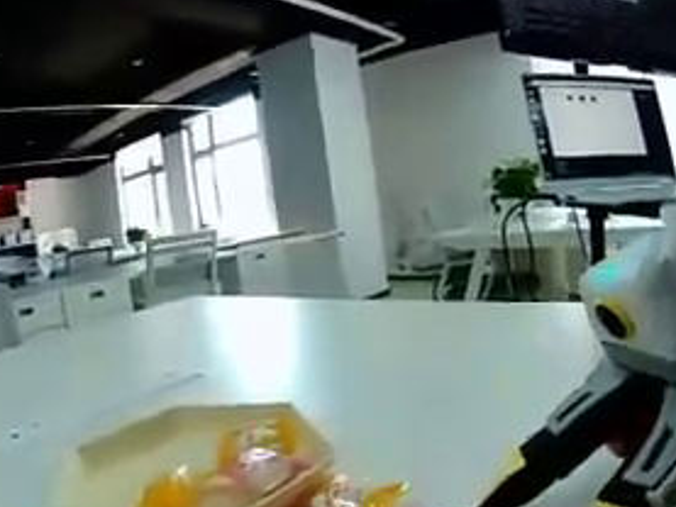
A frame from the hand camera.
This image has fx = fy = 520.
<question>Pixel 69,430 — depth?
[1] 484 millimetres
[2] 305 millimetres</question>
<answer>[1]</answer>
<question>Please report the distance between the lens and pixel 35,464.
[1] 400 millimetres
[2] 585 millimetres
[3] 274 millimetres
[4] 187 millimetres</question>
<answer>[1]</answer>
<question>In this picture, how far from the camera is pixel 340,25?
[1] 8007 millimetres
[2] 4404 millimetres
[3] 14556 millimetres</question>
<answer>[2]</answer>
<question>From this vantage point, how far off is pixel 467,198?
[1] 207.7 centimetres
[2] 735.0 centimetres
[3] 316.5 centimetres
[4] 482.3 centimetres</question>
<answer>[4]</answer>
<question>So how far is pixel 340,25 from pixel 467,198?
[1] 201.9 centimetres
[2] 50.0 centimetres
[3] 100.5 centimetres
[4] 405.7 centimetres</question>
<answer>[1]</answer>
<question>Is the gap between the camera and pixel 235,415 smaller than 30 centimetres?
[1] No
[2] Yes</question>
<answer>[1]</answer>
